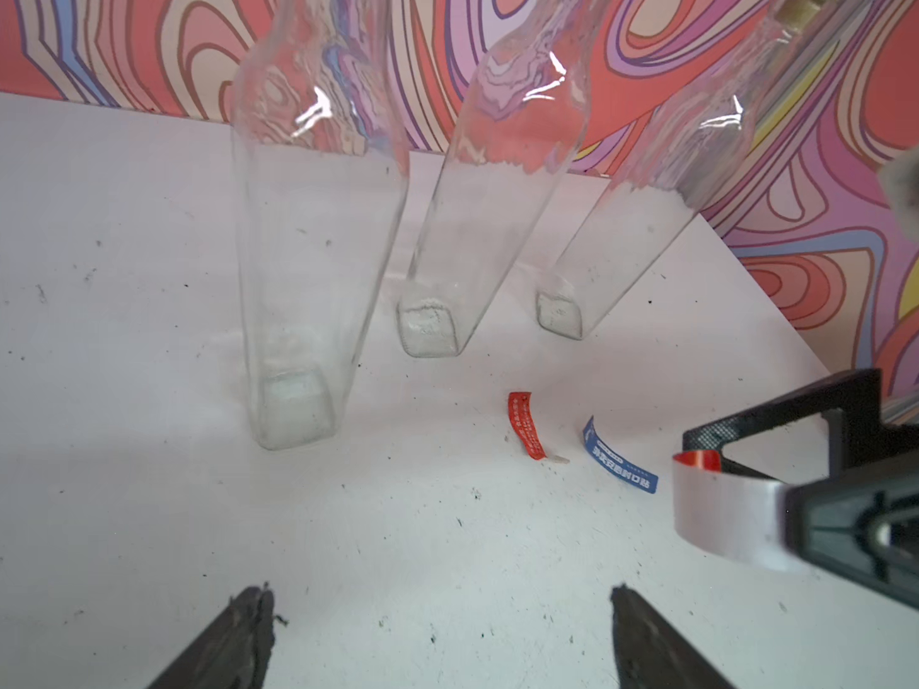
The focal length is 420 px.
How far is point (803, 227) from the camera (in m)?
0.626
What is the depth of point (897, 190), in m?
0.142
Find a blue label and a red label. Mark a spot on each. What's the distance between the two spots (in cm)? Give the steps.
Blue label: at (622, 468), depth: about 34.9 cm
Red label: at (521, 398), depth: about 35.1 cm
Gap in the image plane: about 9.9 cm
Depth gap = 35.1 - 34.9 = 0.2 cm
Straight-line distance = sqrt(gap in the image plane^2 + depth gap^2) = sqrt(9.9^2 + 0.2^2) = 9.9 cm
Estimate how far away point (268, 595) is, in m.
0.228
